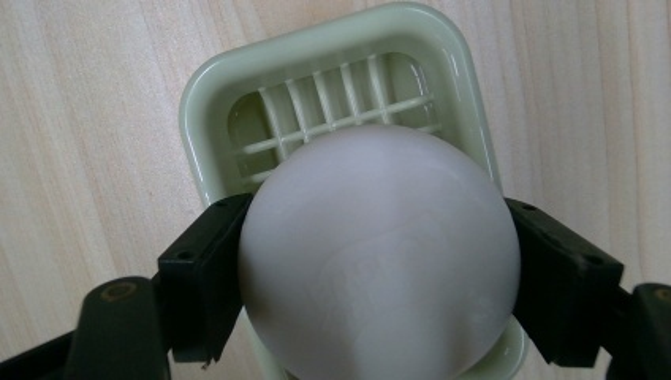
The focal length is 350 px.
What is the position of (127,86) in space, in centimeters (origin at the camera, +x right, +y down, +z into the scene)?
(-7.7, -3.9, 12.8)

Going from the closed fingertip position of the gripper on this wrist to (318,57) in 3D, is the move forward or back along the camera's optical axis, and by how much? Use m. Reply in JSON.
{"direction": "back", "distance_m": 0.018}

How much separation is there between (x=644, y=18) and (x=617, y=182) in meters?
0.059

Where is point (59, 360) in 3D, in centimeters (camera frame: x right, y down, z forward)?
(-4.7, 2.9, 5.8)

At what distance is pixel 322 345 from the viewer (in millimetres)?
67

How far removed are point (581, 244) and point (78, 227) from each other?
166 millimetres

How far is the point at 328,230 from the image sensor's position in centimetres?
6.3

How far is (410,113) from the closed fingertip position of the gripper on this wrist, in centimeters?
3.5

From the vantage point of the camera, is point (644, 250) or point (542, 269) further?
point (644, 250)

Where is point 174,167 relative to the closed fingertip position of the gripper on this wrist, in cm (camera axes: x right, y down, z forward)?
(-7.0, -1.5, 1.9)

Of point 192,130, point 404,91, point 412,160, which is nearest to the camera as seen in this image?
point 412,160

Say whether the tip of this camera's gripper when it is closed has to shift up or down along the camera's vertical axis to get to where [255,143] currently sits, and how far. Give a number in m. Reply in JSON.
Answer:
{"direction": "up", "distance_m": 0.022}

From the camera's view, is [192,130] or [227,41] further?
[227,41]

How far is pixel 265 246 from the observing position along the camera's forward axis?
66 mm

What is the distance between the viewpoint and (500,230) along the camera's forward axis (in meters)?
0.068

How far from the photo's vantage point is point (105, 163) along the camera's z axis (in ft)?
0.433

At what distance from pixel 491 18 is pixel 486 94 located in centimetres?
2.7

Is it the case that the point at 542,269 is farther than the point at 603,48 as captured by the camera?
No

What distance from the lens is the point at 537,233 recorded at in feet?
0.241

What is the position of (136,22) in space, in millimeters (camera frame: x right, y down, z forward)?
(-72, -61, 124)

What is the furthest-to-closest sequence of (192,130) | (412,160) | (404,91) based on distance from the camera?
(404,91) → (192,130) → (412,160)

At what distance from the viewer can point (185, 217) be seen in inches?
5.29

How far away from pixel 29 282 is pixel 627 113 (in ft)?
0.797

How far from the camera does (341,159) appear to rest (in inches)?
2.55

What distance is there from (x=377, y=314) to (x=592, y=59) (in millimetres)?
126

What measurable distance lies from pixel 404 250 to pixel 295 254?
0.80 inches

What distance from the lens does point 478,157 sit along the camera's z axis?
9.8 centimetres
